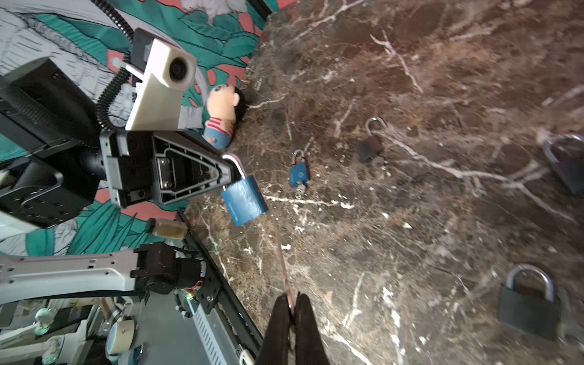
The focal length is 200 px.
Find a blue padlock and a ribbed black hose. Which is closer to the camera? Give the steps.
Blue padlock: pixel (244, 200), depth ≈ 18.4 cm
Ribbed black hose: pixel (120, 79), depth ≈ 20.4 cm
Depths: 18.4 < 20.4
Answer: blue padlock
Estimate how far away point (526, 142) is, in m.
0.20
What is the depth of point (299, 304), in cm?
8.1
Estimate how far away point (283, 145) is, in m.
0.45
